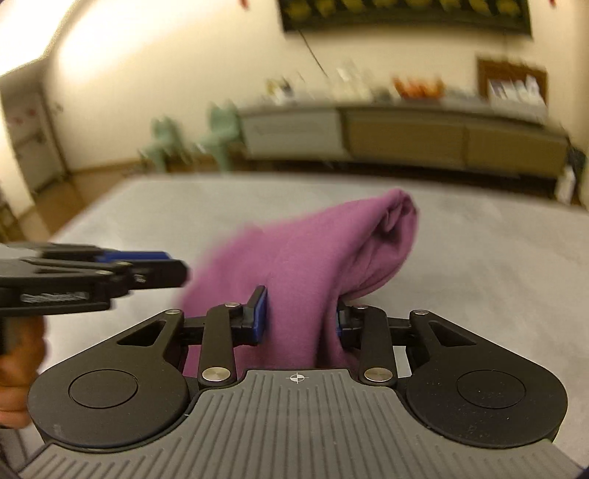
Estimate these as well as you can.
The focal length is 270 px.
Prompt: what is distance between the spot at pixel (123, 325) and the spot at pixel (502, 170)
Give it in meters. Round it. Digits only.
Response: 1.43

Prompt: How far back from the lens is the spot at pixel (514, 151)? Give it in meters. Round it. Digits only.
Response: 0.91

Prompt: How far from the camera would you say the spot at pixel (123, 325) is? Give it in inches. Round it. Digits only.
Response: 12

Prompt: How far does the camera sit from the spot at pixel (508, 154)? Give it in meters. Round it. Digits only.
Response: 0.93

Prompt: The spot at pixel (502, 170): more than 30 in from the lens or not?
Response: Yep

